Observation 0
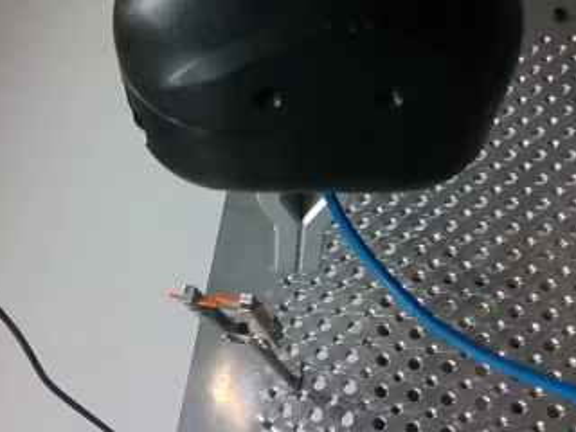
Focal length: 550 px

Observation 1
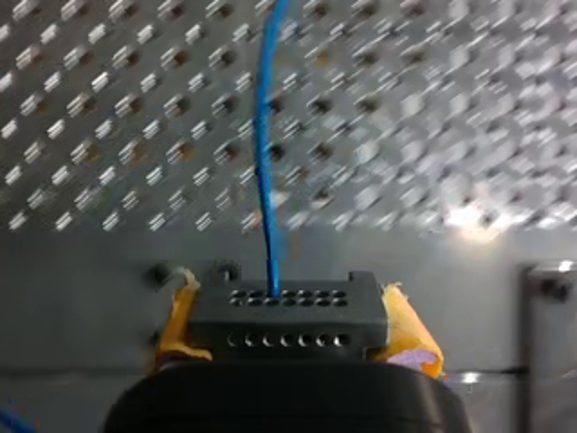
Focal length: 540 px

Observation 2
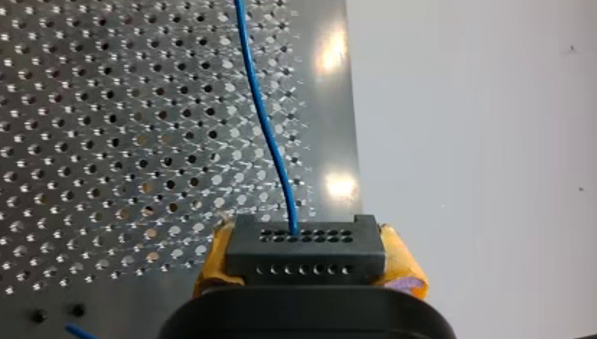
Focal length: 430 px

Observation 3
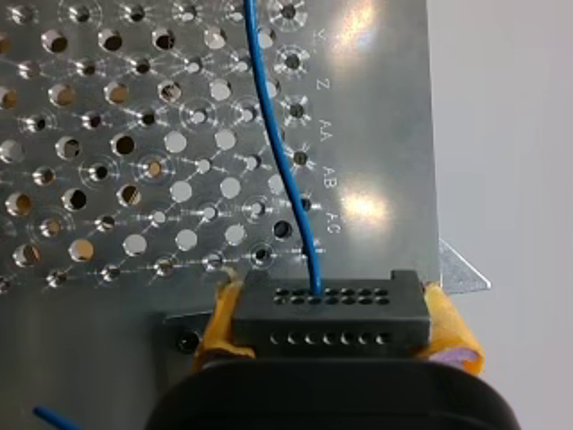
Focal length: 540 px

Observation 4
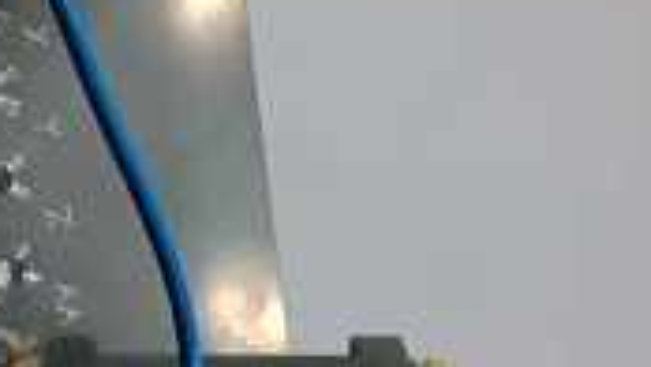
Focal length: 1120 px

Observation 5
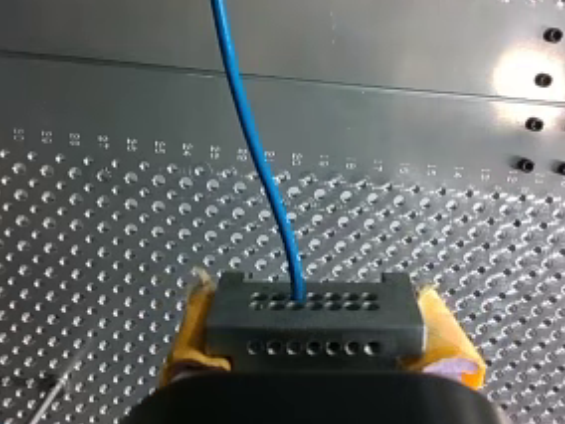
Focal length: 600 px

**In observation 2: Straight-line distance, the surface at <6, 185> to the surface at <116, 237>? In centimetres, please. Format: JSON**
{"answer_cm": 9.3}

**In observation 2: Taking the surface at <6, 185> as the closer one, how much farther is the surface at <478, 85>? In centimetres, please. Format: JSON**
{"answer_cm": 73.4}

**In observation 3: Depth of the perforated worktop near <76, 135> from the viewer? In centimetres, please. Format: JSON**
{"answer_cm": 21.5}

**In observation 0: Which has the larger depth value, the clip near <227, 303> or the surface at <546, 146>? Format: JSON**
{"answer": "surface at <546, 146>"}

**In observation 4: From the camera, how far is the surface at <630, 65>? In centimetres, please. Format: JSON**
{"answer_cm": 30.9}

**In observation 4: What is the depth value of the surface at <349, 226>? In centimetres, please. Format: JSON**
{"answer_cm": 27.6}

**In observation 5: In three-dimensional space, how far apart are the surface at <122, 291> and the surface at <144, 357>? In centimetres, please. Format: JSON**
{"answer_cm": 6.1}

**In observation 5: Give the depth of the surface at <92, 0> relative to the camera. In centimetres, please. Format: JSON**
{"answer_cm": 41.1}

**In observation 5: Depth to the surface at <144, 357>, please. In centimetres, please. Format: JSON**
{"answer_cm": 49.1}

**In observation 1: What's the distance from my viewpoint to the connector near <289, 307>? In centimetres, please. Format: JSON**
{"answer_cm": 11.3}

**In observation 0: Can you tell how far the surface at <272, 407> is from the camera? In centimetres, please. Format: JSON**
{"answer_cm": 35.7}

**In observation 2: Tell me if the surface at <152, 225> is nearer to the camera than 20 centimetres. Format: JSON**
{"answer": false}

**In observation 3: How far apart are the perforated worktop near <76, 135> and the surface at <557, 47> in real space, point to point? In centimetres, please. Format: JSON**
{"answer_cm": 22.3}

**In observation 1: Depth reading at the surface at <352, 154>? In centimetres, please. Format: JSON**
{"answer_cm": 23.2}

